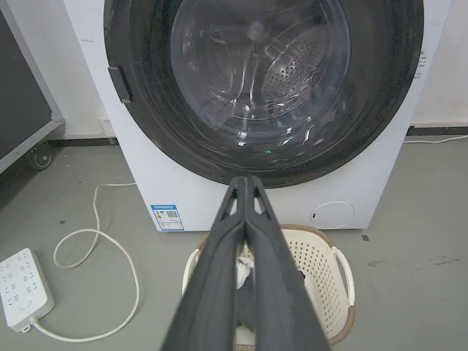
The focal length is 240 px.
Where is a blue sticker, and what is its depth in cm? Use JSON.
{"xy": [166, 212], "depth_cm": 64.6}
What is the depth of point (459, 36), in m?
0.830
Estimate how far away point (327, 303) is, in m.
0.483
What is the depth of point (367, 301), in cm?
54.9
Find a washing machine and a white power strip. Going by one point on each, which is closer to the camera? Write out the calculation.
Washing machine: at (263, 88), depth ≈ 47.0 cm
White power strip: at (27, 300), depth ≈ 55.8 cm
Comparison: 47.0 < 55.8
Answer: washing machine
